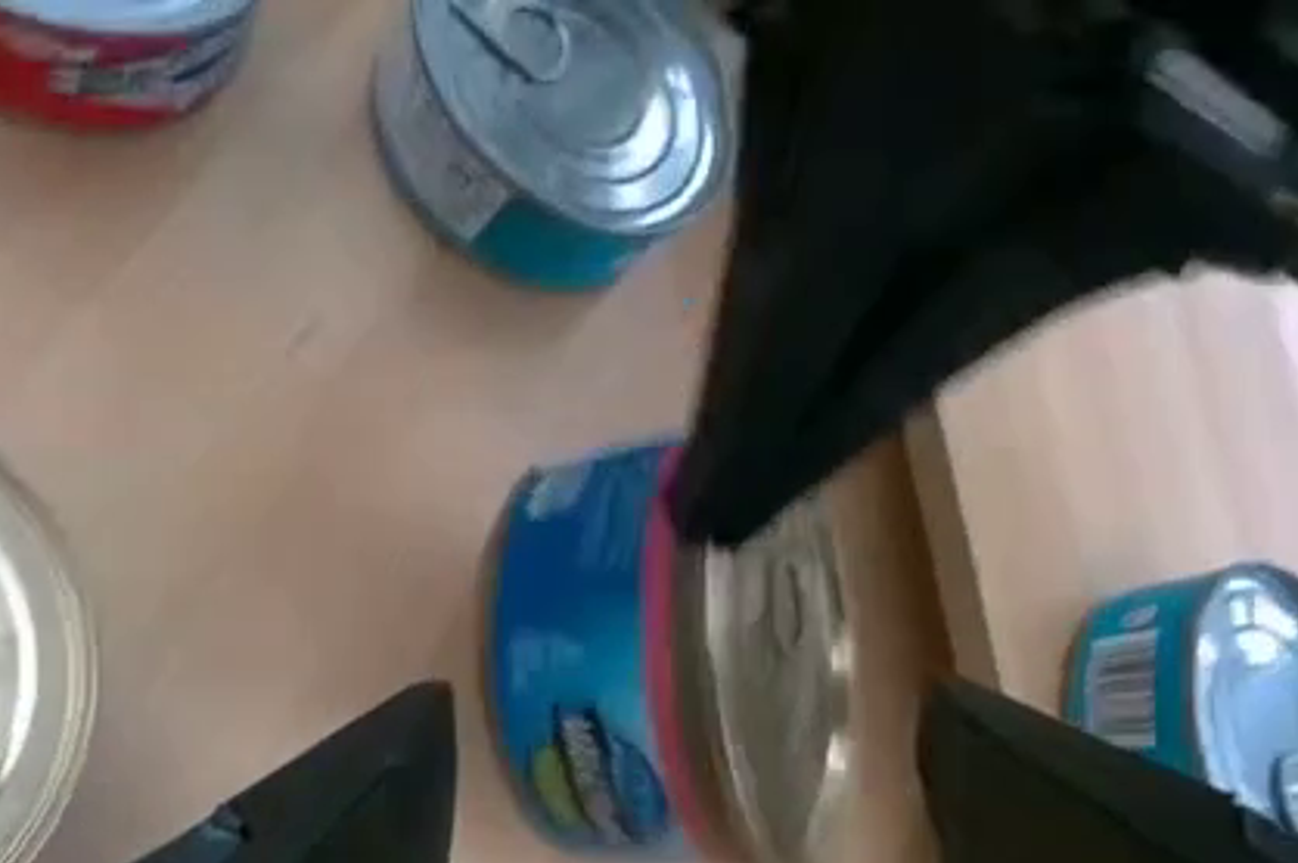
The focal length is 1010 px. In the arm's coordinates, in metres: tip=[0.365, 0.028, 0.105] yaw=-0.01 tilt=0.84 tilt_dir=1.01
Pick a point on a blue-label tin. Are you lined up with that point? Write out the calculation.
Blue-label tin: at (662, 690)
Spot straight below the gripper: (345, 806)
Error right in the picture ~ 0.023 m
Error up in the picture ~ 0.012 m
Picture right, in the arm's axes = (cos(yaw), sin(yaw)) = (cos(-0.01), sin(-0.01)) = (1.000, -0.010)
Picture up, in the arm's axes = (-sin(yaw), cos(yaw)) = (0.010, 1.000)
Move = error right * picture right + error up * picture up = 0.023 * (1.000, -0.010) + 0.012 * (0.010, 1.000) = (0.023, 0.012) m
Goal = tip + move = (0.365, 0.028) + (0.023, 0.012) = (0.388, 0.040) m
Length of the move = sqrt(0.023**2 + 0.012**2) = 0.026 m
Lined up (within 0.02 m)? 0.026 >= 0.02, so no
